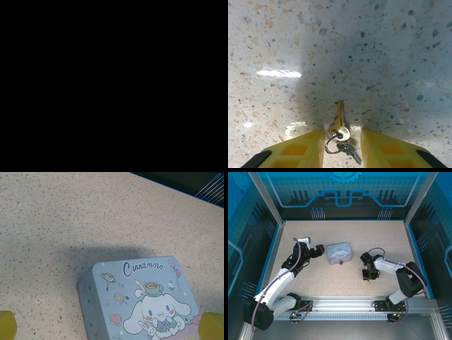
In the direction the gripper is pointing, how far off is the box at 143,306? Tell me briefly. -> 131 millimeters in the pointing direction.
teleop check: sideways distance from claw to the box at 143,306? Tell me briefly. -> Something like 50 millimeters to the right.
